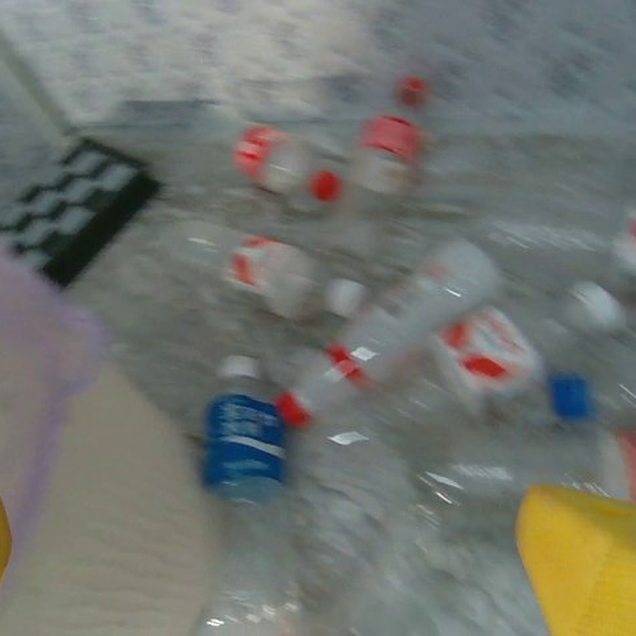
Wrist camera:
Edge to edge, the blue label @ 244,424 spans 2.3 in.
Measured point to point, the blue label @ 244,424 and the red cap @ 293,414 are 1.9 in apart.
